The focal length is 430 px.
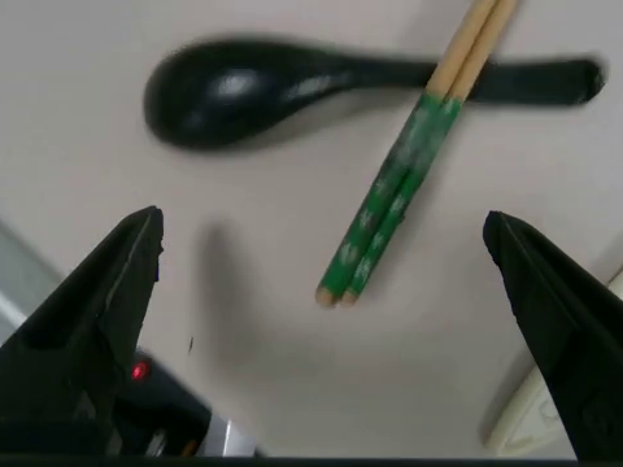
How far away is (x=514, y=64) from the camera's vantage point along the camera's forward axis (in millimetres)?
169

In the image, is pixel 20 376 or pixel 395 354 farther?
pixel 395 354

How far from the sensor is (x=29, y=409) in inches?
2.41

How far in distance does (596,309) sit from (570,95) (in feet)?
0.383

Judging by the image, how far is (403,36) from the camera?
175 mm

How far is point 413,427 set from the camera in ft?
0.572

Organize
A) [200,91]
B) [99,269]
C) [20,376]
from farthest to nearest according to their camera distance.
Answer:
[200,91] > [99,269] > [20,376]

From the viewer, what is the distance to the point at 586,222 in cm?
17.7

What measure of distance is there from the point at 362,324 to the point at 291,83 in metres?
0.099

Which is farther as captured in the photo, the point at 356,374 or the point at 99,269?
the point at 356,374

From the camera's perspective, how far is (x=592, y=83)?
0.553 ft

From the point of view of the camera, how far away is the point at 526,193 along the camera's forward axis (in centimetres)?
17.8

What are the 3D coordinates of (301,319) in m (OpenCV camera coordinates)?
(-0.004, 0.036, 0.174)

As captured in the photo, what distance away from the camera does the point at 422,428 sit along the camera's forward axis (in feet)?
0.572

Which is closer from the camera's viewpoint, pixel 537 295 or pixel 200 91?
pixel 537 295

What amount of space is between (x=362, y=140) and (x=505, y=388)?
117mm

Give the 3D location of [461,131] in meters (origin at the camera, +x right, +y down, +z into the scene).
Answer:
(0.062, -0.042, 0.177)

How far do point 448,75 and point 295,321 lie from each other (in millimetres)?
111

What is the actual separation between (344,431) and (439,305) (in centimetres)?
6.5

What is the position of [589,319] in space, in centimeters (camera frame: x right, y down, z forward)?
(5.4, 1.7, 8.3)

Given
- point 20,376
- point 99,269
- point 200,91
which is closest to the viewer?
point 20,376

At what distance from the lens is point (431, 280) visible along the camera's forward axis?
0.584 ft

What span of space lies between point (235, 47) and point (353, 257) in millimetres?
85
